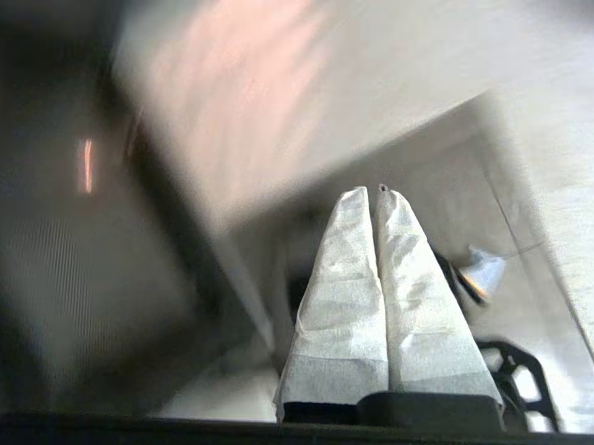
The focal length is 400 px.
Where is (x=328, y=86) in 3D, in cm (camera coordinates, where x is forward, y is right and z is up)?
(38.8, 3.2, 13.3)

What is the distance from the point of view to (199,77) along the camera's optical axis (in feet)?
1.459

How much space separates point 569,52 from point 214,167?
0.359 metres

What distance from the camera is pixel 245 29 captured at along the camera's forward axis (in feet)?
1.356

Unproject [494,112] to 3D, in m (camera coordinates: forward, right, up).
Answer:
(0.335, 0.173, 0.097)

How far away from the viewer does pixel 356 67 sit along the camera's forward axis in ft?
1.230

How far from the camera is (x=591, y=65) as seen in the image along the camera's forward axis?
0.989ft

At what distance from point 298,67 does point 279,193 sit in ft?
0.425

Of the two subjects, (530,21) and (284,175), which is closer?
(530,21)

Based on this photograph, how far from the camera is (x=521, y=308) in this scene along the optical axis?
0.356 meters

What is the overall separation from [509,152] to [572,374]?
0.217 m

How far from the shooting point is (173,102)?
46.3 cm

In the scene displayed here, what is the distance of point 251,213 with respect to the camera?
0.453 meters

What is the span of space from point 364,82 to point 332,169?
0.089 meters

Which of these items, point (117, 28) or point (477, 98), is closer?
point (477, 98)

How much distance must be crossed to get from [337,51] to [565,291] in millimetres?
307

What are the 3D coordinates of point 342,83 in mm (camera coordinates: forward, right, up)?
(383, 45, 135)

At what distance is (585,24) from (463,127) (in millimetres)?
120

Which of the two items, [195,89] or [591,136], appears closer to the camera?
[591,136]

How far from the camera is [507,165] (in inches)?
13.34

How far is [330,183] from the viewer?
412 mm
